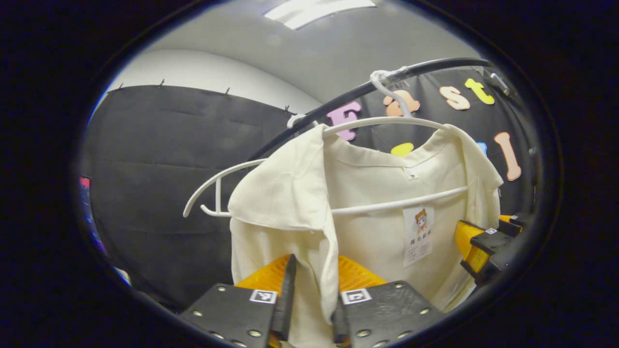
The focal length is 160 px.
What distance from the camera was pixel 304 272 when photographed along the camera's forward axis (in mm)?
106

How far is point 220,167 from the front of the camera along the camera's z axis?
0.774 metres

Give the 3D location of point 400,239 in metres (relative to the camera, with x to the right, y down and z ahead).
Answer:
(0.091, 0.071, 0.121)

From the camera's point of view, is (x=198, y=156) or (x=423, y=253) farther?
(x=198, y=156)

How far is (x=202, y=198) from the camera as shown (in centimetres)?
66.9

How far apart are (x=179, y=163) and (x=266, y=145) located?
625mm

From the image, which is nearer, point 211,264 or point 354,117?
point 211,264

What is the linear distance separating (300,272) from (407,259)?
116 millimetres

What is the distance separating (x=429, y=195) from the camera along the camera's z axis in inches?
5.03

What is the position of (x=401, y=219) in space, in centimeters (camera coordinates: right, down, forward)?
(9.2, 4.9, 12.7)

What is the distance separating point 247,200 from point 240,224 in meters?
0.033

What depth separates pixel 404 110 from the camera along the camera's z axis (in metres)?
0.140

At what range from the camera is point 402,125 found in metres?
0.692

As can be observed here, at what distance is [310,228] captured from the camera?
87 millimetres

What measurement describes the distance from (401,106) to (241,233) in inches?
9.07

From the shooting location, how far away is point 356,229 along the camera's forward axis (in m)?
0.127

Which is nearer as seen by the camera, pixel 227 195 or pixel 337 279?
pixel 337 279
